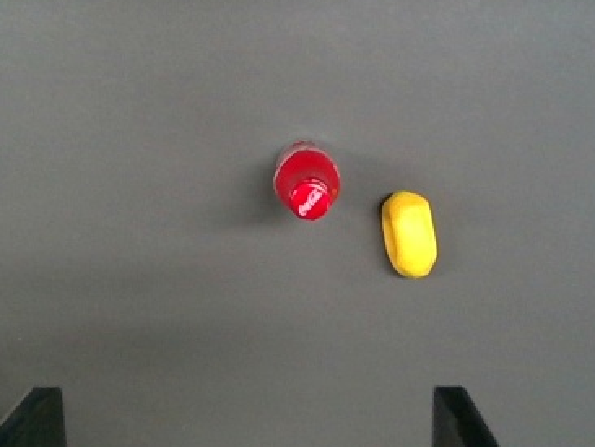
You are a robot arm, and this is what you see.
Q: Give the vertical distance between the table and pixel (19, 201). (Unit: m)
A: 0.000 meters
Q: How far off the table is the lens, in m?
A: 0.597 meters
